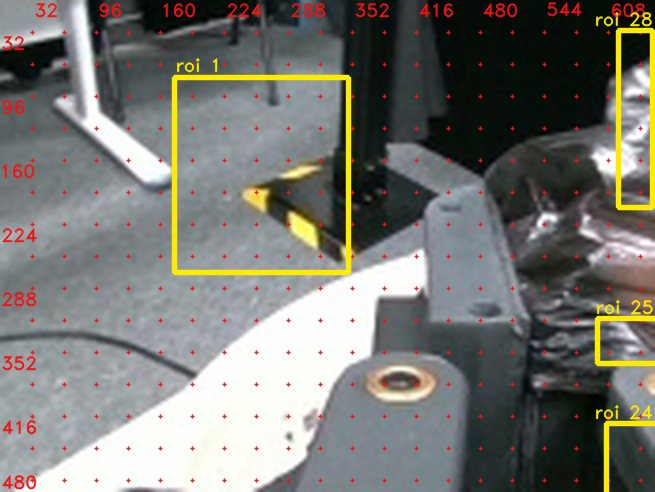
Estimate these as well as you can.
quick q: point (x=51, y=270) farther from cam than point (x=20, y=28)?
No

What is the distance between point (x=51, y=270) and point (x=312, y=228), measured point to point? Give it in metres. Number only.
0.55

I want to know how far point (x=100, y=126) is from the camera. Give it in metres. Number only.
2.22

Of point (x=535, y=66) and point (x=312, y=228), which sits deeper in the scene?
point (x=312, y=228)

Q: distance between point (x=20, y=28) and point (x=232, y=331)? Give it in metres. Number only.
1.05

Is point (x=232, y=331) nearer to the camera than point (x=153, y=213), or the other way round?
point (x=232, y=331)

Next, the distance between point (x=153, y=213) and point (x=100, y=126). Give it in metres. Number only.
0.39

